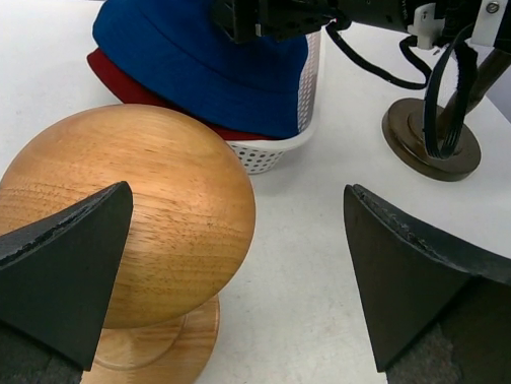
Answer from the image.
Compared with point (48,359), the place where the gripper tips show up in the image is higher.
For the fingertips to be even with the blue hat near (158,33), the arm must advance 23.5 cm.
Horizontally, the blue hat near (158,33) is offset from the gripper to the left.
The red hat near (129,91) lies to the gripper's left.
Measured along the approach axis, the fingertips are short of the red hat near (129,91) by 18.7 cm.
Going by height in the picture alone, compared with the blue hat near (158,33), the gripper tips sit lower.
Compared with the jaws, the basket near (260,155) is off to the right.
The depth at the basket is 43.6 cm.
